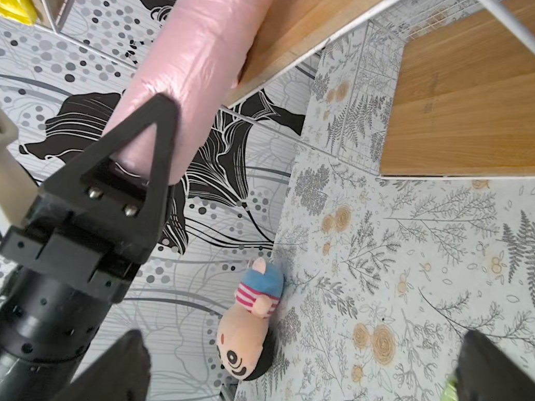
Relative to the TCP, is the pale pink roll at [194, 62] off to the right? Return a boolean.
False
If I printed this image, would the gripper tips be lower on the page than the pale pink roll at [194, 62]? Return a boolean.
True.
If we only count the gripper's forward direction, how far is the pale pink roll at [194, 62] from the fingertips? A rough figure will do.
Counting only the direction the gripper points, the pale pink roll at [194, 62] is ahead of the jaw tips by 7 in.
